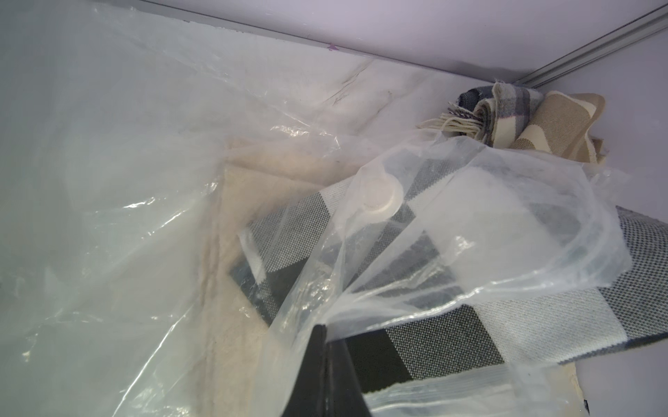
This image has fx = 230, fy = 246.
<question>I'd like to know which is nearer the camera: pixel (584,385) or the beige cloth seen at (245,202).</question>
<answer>The beige cloth seen at (245,202).</answer>
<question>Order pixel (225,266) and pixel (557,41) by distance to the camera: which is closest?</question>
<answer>Pixel (225,266).</answer>
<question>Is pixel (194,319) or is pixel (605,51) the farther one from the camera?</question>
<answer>Pixel (605,51).</answer>
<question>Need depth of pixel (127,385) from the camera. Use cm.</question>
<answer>18.8 centimeters.</answer>
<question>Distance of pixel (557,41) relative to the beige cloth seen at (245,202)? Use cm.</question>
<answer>58.6 centimeters.</answer>
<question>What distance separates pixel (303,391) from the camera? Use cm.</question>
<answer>6.3 centimeters.</answer>
